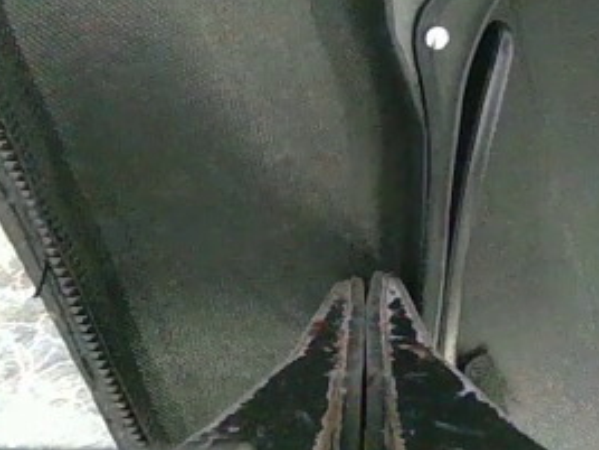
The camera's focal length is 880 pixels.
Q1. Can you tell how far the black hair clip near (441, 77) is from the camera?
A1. 5.3 inches.

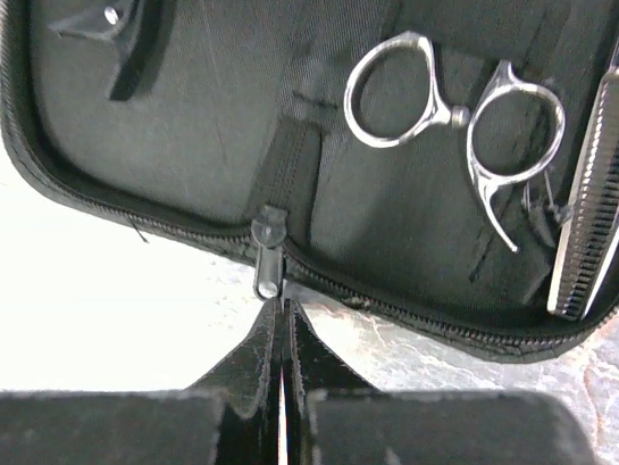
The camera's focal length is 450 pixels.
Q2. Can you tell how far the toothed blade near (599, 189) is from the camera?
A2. 4.9 inches.

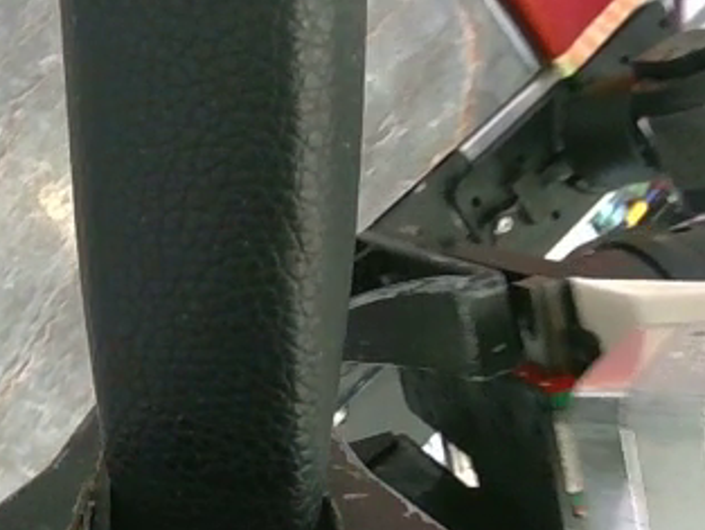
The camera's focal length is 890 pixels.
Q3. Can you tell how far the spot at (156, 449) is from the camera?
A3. 3.6 inches.

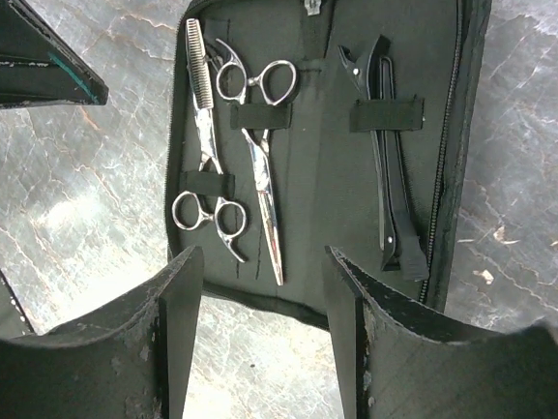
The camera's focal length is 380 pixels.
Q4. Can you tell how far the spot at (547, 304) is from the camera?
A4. 8.2 inches.

